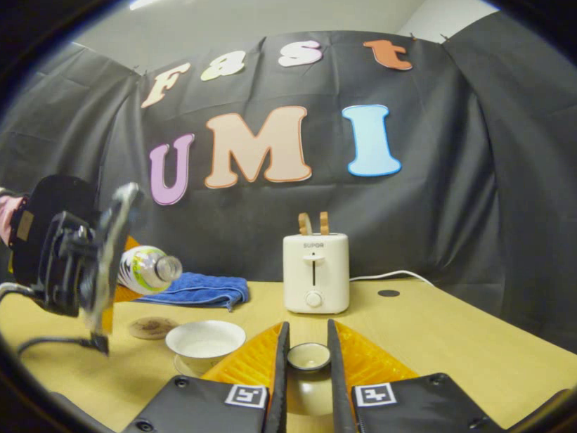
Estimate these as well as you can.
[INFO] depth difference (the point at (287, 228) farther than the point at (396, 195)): 118 millimeters
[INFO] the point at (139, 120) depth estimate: 991 millimeters
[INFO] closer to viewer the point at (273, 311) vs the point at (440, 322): the point at (440, 322)
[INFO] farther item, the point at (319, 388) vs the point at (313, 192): the point at (313, 192)
